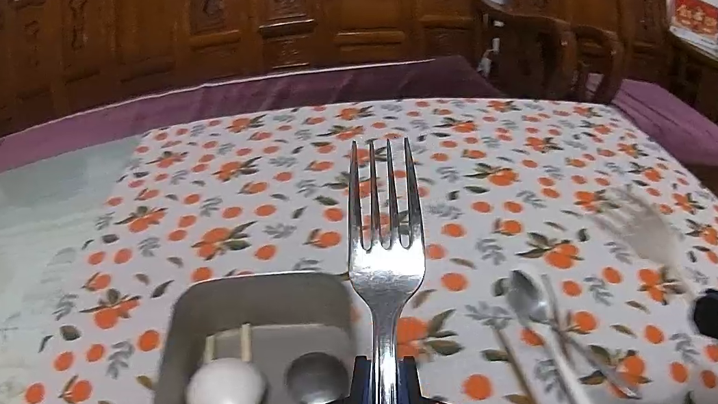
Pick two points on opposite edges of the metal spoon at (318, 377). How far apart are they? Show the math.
Physical size: about 4.1 cm
Opposite edges: (288, 389), (344, 367)
Size in pixels = sqrt((344 - 288)^2 + (389 - 367)^2) = 60 px
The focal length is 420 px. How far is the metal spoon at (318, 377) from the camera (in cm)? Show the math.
Distance = focal length * physical size / size in pixels = 420 * 4.1 / 60 = 28.7 cm
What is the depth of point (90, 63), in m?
1.002
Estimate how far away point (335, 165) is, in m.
0.490
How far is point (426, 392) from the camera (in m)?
0.277
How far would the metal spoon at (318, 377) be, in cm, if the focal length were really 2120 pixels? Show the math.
Distance = focal length * physical size / size in pixels = 2120 * 4.1 / 60 = 144.9 cm
